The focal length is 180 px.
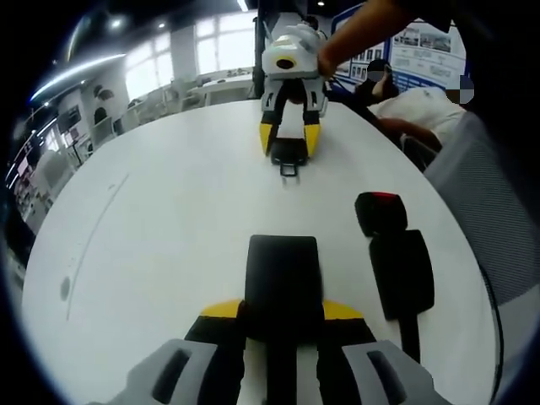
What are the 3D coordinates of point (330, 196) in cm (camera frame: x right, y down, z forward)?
(6.3, -2.3, 20.4)

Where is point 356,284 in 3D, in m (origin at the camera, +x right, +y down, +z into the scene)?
(0.067, 0.059, 0.133)

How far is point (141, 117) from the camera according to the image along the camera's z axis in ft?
8.308

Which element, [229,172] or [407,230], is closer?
[407,230]

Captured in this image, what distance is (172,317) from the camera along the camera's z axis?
11.3cm

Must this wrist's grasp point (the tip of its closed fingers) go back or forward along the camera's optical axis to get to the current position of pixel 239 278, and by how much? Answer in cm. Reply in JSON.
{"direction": "forward", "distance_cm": 2.5}

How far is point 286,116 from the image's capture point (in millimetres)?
402

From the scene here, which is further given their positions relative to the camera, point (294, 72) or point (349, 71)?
point (349, 71)

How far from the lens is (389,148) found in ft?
1.015

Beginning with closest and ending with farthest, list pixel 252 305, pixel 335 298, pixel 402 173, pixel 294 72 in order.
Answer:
pixel 252 305, pixel 335 298, pixel 294 72, pixel 402 173

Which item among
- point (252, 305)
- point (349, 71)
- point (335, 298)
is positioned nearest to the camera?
point (252, 305)

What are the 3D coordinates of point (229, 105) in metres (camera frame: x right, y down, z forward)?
(-0.167, -0.390, 0.524)

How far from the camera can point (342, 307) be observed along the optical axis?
9.0 cm

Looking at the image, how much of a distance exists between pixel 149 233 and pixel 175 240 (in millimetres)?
44

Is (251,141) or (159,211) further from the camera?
(251,141)

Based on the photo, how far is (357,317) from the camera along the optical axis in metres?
0.078

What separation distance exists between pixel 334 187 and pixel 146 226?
241mm

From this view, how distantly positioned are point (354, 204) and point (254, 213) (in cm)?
11.0

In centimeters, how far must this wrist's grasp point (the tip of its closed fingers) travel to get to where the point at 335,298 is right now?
4.5

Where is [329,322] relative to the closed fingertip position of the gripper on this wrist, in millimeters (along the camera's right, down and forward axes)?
(24, -2, -37)

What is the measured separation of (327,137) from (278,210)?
8.52 inches

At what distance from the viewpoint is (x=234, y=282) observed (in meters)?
0.138

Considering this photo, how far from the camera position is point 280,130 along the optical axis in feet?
1.107

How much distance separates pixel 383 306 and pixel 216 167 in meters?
0.268

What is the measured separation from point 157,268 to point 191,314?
0.062 meters

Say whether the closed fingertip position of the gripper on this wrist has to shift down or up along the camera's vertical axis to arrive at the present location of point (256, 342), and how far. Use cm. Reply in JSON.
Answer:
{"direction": "down", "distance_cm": 3.3}

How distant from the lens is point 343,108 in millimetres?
508
